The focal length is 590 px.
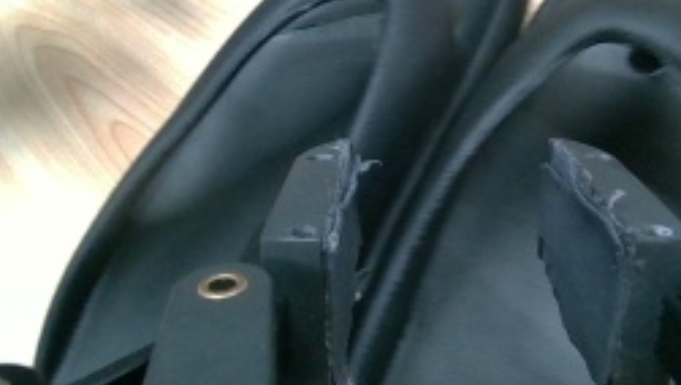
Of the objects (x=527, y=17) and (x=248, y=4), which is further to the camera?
(x=248, y=4)

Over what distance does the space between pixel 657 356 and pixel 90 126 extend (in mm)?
266

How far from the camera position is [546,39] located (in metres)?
0.141

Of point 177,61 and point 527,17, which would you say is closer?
point 527,17

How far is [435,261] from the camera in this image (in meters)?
0.174

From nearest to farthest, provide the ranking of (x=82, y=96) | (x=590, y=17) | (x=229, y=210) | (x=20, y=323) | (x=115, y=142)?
(x=590, y=17)
(x=229, y=210)
(x=20, y=323)
(x=115, y=142)
(x=82, y=96)

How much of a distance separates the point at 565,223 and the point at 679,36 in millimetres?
74

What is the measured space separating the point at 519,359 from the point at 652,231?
99 millimetres

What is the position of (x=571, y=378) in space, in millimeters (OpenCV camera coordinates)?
(58, 46, 145)

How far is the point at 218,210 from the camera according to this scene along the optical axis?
0.610ft

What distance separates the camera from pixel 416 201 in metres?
0.169

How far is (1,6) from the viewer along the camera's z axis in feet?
1.185

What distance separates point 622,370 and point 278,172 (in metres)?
0.128

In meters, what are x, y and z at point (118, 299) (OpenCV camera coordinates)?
(-0.067, 0.032, 0.190)

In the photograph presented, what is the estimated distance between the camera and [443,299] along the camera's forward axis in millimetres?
171

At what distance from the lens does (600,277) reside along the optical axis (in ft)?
0.246

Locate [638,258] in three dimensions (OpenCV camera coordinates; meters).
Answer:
(0.036, 0.008, 0.068)

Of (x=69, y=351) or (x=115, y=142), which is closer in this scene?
(x=69, y=351)

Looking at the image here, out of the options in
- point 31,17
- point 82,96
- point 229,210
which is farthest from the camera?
point 31,17

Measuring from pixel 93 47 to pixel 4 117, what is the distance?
0.055 metres

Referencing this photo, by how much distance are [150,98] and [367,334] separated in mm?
167

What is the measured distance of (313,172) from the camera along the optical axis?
0.292 feet

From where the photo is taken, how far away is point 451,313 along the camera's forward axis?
169 mm
